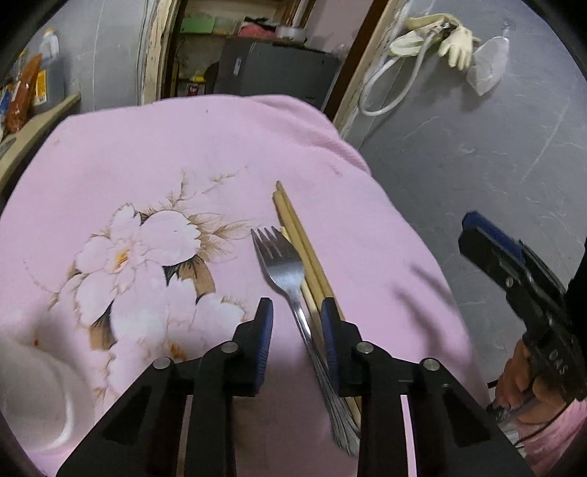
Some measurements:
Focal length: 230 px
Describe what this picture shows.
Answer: A fork lies beside some thin yellowish sticks on a pink flower-patterned cloth, with black gripper fingers in front and gloves hanging in the background.
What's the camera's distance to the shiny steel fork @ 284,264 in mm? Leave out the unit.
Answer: 148
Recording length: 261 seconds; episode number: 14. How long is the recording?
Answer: The recording is 261 seconds long.
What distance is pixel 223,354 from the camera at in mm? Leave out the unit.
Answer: 73
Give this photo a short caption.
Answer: Fork and thin sticks on floral cloth
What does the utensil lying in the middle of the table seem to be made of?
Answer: Shiny metal
